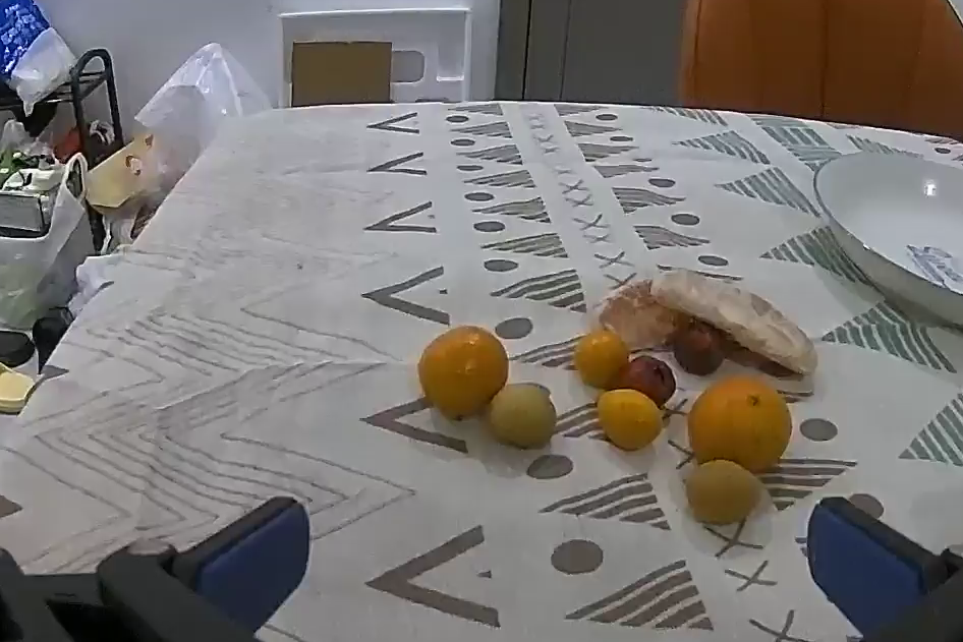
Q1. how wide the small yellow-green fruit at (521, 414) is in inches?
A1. I'd say 1.1 inches.

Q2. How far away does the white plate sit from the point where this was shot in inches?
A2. I'd say 19.2 inches.

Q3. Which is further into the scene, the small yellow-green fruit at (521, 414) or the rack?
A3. My answer is the rack.

